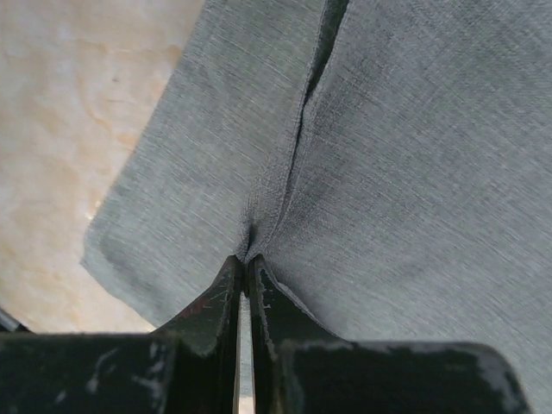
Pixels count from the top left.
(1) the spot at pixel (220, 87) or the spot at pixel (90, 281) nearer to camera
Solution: The spot at pixel (220, 87).
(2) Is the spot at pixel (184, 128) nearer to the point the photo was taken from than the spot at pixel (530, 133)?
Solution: No.
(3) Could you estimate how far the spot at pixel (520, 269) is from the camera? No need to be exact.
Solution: 7 inches.
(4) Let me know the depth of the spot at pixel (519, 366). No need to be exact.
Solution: 8 inches.
